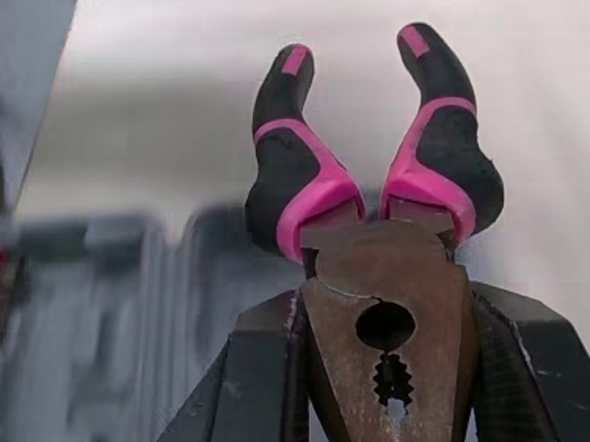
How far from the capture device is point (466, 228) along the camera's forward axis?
114 millimetres

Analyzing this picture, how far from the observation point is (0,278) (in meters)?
0.266

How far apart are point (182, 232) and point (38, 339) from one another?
7.3 centimetres

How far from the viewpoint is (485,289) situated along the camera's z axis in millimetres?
92

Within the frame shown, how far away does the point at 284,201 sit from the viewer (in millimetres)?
120

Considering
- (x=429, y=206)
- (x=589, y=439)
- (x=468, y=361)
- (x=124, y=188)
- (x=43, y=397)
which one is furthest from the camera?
(x=124, y=188)

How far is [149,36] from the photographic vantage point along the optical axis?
0.383 metres

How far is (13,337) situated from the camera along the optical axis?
0.833 feet

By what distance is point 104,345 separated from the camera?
24.5 centimetres

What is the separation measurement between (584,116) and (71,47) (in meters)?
0.300

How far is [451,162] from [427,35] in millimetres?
60

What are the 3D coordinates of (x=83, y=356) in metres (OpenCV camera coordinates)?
(-0.083, 0.054, 0.243)

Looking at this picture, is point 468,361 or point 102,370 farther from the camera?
point 102,370

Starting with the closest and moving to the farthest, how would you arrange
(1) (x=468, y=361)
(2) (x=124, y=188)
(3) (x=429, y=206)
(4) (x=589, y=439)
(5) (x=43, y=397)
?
(4) (x=589, y=439), (1) (x=468, y=361), (3) (x=429, y=206), (5) (x=43, y=397), (2) (x=124, y=188)

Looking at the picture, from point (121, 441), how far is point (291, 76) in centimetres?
14.2

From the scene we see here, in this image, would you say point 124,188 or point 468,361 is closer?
point 468,361

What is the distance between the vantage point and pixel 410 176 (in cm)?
11.5

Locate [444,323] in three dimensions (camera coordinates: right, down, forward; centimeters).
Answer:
(2.0, 1.4, 8.1)

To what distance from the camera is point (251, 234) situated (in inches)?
5.07

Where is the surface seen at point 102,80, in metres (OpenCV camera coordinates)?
(-0.109, -0.080, 0.361)

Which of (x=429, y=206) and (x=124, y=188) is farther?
(x=124, y=188)

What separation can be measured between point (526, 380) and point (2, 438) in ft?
0.717

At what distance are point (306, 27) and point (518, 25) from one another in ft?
0.416
